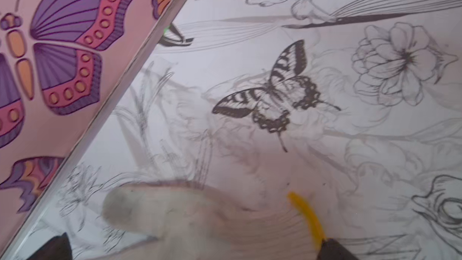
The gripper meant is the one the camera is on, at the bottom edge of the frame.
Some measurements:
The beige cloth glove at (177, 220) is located 8.5 cm from the end effector's fingertips.
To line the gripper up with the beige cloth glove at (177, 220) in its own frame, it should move 1.2 cm to the left and 5.7 cm down.
